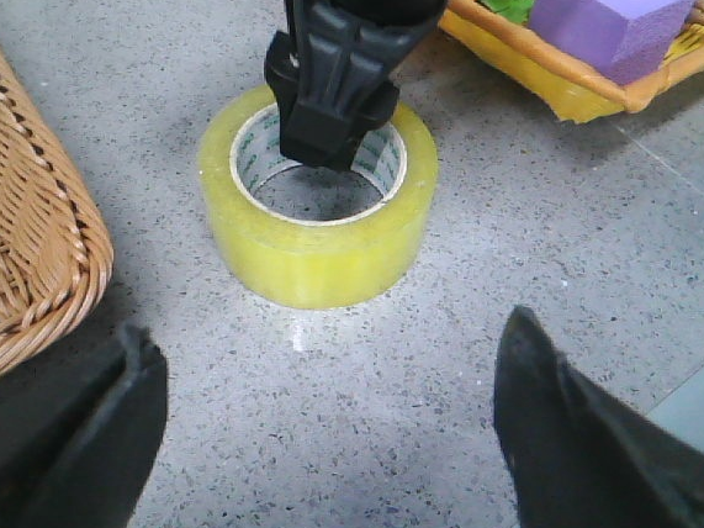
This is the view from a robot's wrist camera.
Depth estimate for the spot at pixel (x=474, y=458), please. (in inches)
10.0 inches.
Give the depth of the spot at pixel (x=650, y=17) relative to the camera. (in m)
0.308 meters.
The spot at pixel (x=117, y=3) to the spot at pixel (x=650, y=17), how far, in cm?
33.4 centimeters.
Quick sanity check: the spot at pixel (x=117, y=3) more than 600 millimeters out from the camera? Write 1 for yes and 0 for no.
0
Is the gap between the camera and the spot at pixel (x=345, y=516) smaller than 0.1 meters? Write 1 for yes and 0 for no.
0
